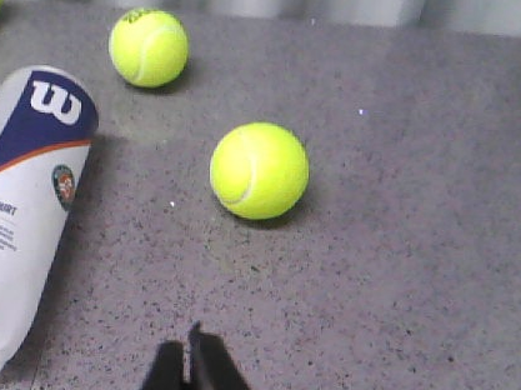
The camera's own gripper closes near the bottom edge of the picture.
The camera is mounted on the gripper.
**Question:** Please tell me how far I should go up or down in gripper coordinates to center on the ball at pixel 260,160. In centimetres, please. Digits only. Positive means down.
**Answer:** 3.5

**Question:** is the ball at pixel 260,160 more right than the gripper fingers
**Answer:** Yep.

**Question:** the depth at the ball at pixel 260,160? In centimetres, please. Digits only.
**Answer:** 39.7

